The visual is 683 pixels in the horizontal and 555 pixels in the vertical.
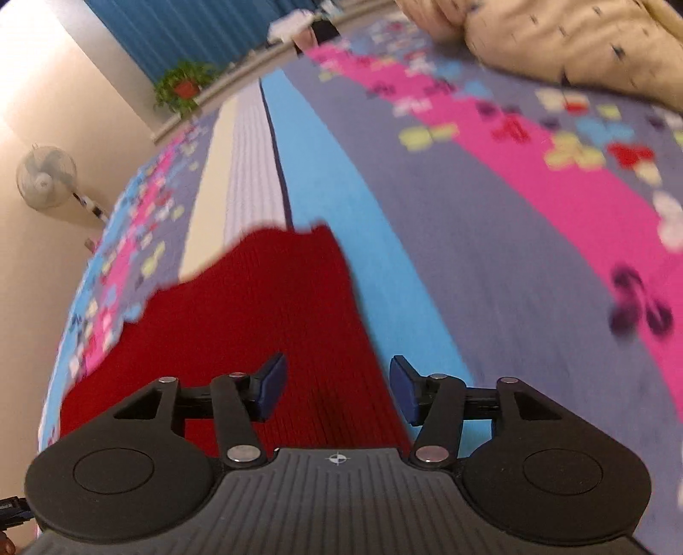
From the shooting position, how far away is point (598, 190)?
0.215 metres

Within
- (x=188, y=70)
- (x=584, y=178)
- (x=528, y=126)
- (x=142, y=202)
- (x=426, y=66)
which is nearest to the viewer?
(x=584, y=178)

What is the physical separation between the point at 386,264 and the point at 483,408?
0.203 m

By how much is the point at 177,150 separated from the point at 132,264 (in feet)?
2.282

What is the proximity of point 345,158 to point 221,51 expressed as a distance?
2.281 m

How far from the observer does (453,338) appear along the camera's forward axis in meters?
0.211

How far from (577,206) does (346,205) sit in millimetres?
244

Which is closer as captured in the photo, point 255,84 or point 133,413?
point 133,413

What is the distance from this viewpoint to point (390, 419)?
17.6cm

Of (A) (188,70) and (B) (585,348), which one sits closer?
(B) (585,348)

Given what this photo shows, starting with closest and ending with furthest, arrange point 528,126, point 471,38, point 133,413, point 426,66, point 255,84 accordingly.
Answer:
point 133,413
point 528,126
point 471,38
point 426,66
point 255,84

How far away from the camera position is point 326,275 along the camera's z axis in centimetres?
28.9

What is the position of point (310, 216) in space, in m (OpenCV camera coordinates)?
(-0.034, -0.083, 0.373)

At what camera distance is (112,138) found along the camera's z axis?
149.2cm

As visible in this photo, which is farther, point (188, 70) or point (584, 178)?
point (188, 70)

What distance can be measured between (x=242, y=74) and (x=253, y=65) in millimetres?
87

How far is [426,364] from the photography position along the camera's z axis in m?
0.209

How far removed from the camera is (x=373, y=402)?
18.6 centimetres

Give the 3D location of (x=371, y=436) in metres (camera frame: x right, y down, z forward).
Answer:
(0.019, 0.088, 0.173)

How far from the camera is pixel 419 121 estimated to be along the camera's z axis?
0.409 metres

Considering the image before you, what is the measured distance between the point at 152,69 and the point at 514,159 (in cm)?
265.1

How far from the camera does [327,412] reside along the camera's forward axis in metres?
0.193

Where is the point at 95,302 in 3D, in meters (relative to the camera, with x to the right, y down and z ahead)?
(-0.591, 0.039, 0.615)
